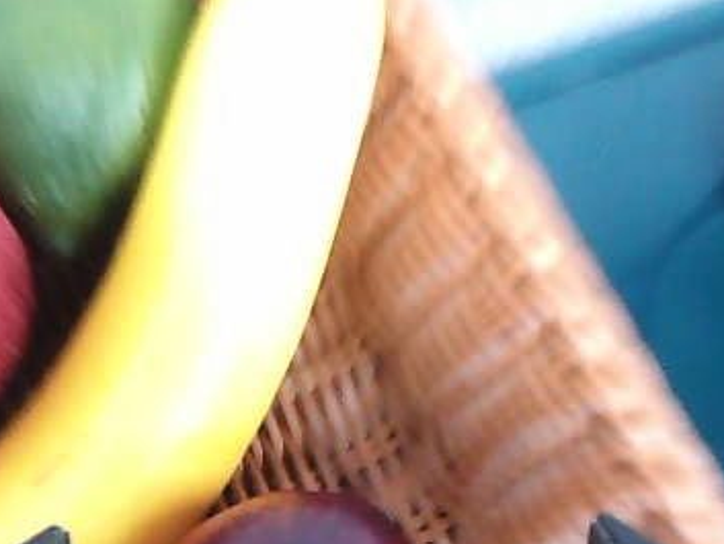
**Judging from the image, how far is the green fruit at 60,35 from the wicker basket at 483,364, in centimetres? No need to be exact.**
12

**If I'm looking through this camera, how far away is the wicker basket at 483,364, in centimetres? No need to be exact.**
21

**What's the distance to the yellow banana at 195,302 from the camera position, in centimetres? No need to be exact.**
19

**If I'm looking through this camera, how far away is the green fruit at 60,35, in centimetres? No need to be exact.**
20

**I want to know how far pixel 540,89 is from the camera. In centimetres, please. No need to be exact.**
29

